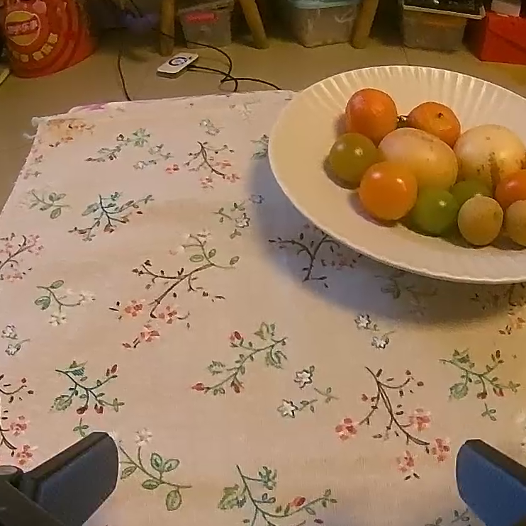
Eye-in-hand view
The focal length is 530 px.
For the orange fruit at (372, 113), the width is 3.4 cm.
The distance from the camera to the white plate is 31.9 cm.
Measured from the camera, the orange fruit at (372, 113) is 30.5 cm away.
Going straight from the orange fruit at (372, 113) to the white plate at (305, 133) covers 4.4 cm.
